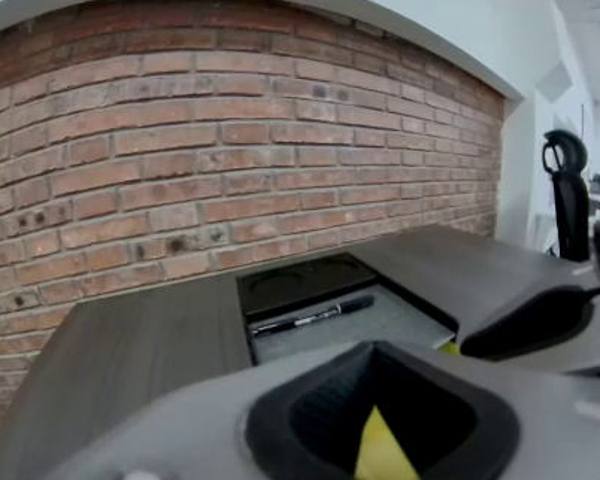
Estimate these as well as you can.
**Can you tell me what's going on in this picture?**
A gripper's camera looks over a dark table with a black-and-grey tray or recess holding a pen-like object, in front of a red-brick wall with a black office chair off to the right.

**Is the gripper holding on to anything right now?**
No, it doesn't appear to be holding anything.

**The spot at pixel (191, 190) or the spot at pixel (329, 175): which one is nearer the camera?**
spot at pixel (191, 190)

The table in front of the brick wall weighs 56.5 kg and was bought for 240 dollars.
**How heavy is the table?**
The table weighs 56.5 kg.

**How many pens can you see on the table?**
Just one.

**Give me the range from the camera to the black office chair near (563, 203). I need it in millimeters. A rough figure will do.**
463

